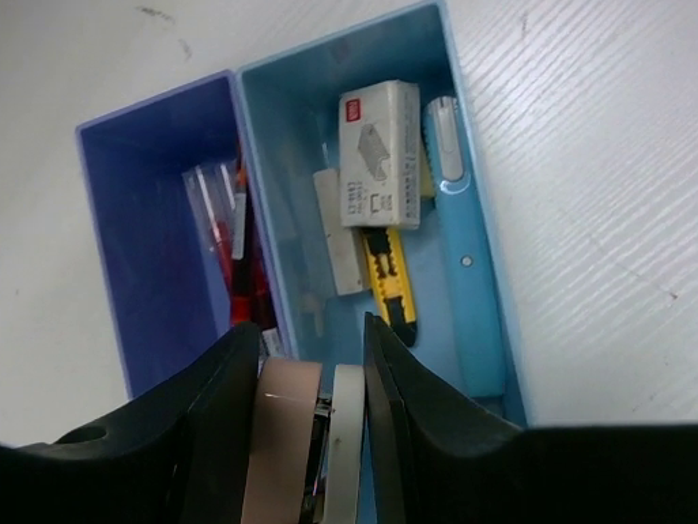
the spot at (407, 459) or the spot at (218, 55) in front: spot at (407, 459)
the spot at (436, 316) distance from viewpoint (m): 0.238
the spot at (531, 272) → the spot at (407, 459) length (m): 0.176
